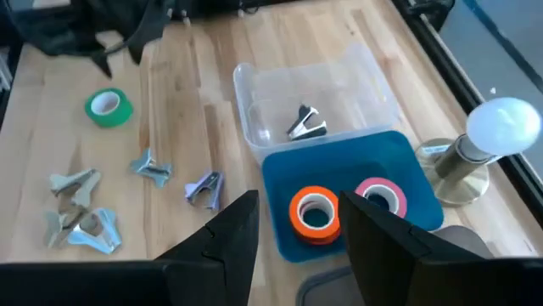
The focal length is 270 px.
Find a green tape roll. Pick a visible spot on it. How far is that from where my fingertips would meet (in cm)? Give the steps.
Where the fingertips would meet: pixel (303, 199), depth ≈ 10.9 cm
Green tape roll: pixel (108, 105), depth ≈ 43.4 cm
Forward = object depth - fingertip depth = 43.4 - 10.9 = 32.5 cm
Right of the fingertips ≈ -28.1 cm
Down from the fingertips ≈ -9.3 cm
Total distance = √(forward² + right² + down²) = √(32.5² + (-28.1)² + (-9.3)²) = 44.0 cm
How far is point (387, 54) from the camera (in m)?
0.497
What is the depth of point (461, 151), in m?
0.316
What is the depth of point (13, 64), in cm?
49.3
